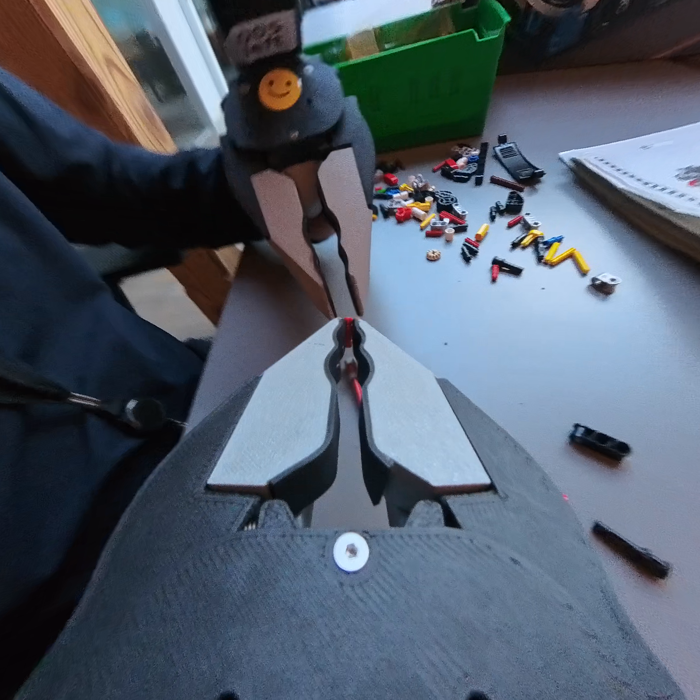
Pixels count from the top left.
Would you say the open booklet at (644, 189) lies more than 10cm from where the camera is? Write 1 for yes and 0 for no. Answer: 1
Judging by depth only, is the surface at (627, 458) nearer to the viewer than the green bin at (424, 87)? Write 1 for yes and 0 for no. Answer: 1
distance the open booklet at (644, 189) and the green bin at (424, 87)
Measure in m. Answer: 0.262m or so.
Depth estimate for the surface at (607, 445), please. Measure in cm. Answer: 14.2cm.
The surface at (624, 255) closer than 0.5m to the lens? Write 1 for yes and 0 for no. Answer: 1
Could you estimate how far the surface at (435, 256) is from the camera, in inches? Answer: Its depth is about 10.2in.
